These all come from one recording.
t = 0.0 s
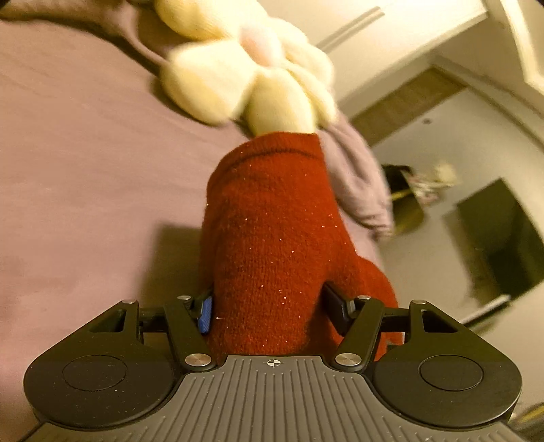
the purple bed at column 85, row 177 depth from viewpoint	19.9 cm
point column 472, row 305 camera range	133.7 cm
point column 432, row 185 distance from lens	177.9 cm
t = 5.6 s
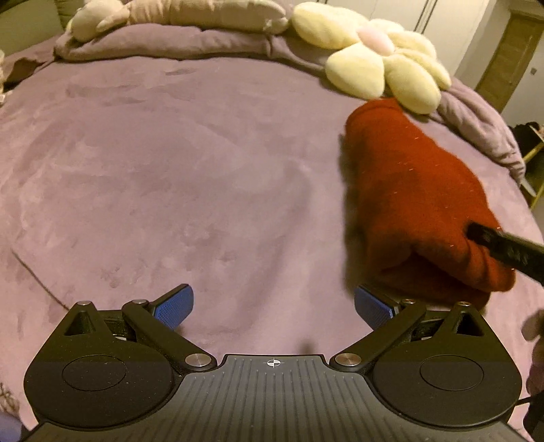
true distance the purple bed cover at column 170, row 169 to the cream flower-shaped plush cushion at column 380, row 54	67.5 cm
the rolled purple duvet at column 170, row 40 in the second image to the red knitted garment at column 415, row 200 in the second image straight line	66.9 cm
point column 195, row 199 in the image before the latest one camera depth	30.5 cm
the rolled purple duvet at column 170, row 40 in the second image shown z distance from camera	49.0 cm
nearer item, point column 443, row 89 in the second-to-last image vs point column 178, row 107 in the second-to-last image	point column 178, row 107 in the second-to-last image
